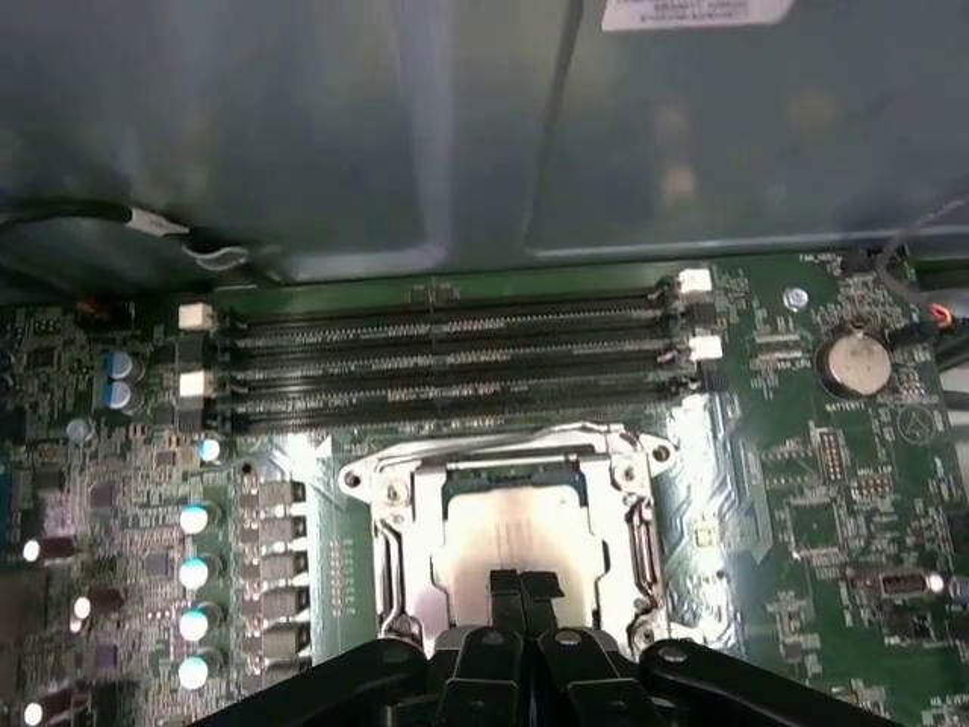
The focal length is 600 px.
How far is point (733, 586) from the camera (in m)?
0.179
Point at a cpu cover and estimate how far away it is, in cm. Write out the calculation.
Location: (412, 508)
Opposite edges: (373, 533), (659, 542)
Apparent size = sqrt((659 - 373)^2 + (542 - 533)^2) = 286 px
Physical size ≈ 8.4 cm
Depth = focal length * physical size / apparent size = 600 * 8.4 / 286 = 17.6 cm
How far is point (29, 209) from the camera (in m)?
0.130
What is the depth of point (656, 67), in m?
0.107
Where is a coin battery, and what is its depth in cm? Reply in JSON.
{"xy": [851, 362], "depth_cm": 18.7}
